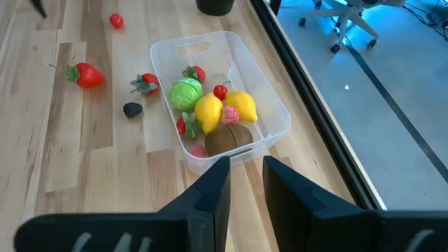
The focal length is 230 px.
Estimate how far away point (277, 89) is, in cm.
41.1
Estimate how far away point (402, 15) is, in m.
2.25
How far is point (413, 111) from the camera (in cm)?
160.4
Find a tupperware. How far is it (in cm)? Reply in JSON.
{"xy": [262, 94], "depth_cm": 34.9}
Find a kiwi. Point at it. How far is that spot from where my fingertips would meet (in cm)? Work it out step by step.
Where the fingertips would meet: pixel (249, 166), depth ≈ 10.9 cm
Kiwi: pixel (227, 138), depth ≈ 30.1 cm
Forward = object depth - fingertip depth = 30.1 - 10.9 = 19.2 cm
Right of the fingertips ≈ -1.0 cm
Down from the fingertips ≈ -0.3 cm
Straight-line distance = √(forward² + right² + down²) = √(19.2² + (-1.0)² + (-0.3)²) = 19.2 cm
